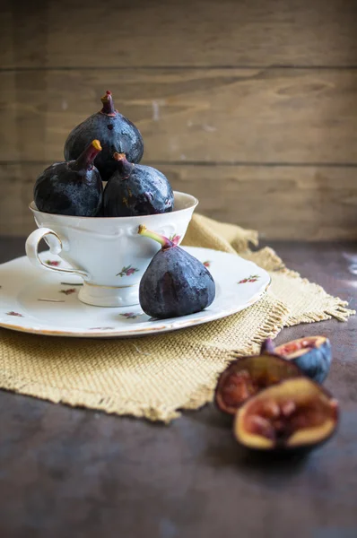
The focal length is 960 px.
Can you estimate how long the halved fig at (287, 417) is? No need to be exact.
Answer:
0.05 m.
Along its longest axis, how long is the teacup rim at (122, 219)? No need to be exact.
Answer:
0.10 m.
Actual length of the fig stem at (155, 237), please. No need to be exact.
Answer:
0.02 m.
